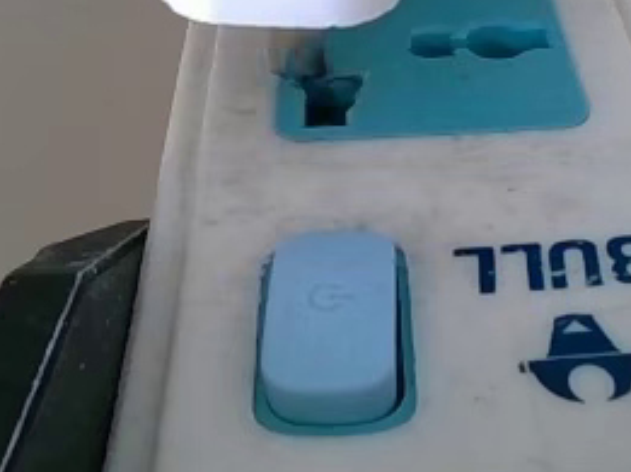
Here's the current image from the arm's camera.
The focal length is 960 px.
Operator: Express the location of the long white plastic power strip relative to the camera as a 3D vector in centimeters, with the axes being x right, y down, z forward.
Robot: (0.6, 1.2, 8.1)
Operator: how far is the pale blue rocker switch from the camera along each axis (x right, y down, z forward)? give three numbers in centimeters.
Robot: (-0.3, 1.3, 7.6)
